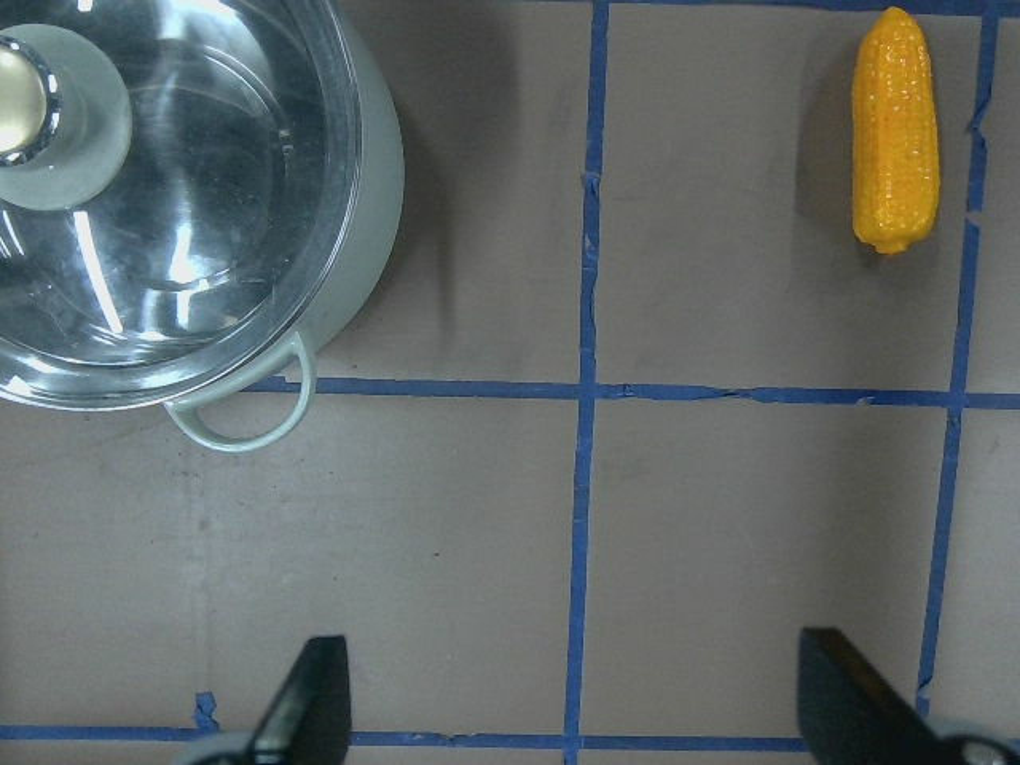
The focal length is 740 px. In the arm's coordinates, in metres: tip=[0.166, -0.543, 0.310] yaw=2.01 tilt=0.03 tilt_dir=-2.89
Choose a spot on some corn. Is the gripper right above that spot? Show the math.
Corn: at (894, 102)
Going straight down, the gripper lands at: (531, 443)
Gap right in the image ≈ 0.207 m
Gap up in the image ≈ 0.198 m
Image right, in the arm's axes = (cos(yaw), sin(yaw)) = (cos(2.01), sin(2.01)) = (-0.425, 0.905)
Image up, in the arm's axes = (-sin(yaw), cos(yaw)) = (-0.905, -0.425)
Move = gap right × image right + gap up × image up = 0.207 × (-0.425, 0.905) + 0.198 × (-0.905, -0.425) = (-0.267, 0.103) m
Target = tip + move = (0.166, -0.543) + (-0.267, 0.103) = (-0.101, -0.440) m
Distance to move = √((-0.267)² + 0.103²) = 0.286 m
Lined up (within 0.02 m)? 0.286 ≥ 0.02, so no
